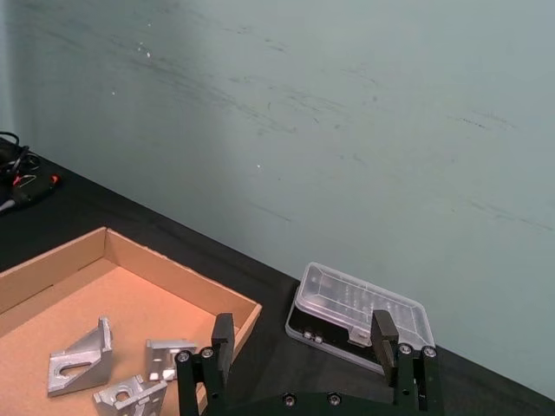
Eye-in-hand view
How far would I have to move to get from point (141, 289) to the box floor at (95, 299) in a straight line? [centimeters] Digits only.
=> 4.6
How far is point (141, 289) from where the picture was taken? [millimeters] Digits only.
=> 368
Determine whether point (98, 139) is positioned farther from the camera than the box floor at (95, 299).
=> Yes
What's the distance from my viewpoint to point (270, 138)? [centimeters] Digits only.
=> 70.8
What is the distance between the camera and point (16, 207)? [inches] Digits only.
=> 16.6
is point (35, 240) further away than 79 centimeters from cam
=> No
